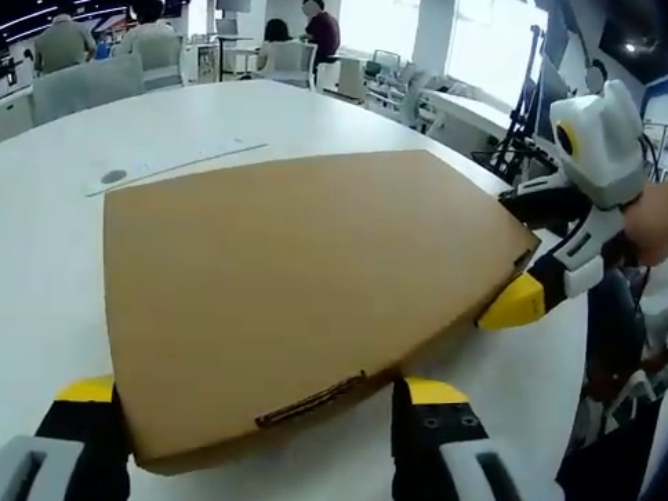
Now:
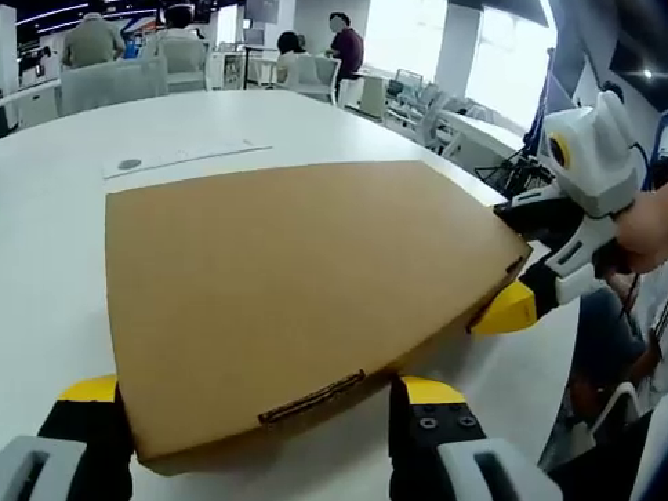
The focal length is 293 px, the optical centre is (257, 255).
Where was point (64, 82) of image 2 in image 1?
[36, 88]
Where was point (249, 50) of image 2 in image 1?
[222, 40]
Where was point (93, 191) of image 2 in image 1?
[77, 207]
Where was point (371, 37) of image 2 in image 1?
[346, 20]
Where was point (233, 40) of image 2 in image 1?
[205, 31]
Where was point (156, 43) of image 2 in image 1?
[130, 41]
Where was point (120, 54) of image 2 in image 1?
[92, 55]
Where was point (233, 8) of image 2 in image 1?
[204, 0]
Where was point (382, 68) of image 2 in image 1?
[359, 49]
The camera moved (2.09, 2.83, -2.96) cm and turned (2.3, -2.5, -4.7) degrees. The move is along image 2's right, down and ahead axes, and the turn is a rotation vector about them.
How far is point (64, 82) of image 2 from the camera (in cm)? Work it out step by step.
Same point in image 1: (36, 88)
Lens distortion: too large to triangulate
Depth ≈ 80.2 cm
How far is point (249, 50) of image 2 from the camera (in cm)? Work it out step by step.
Same point in image 1: (222, 40)
Lens distortion: too large to triangulate
Depth ≈ 301.1 cm
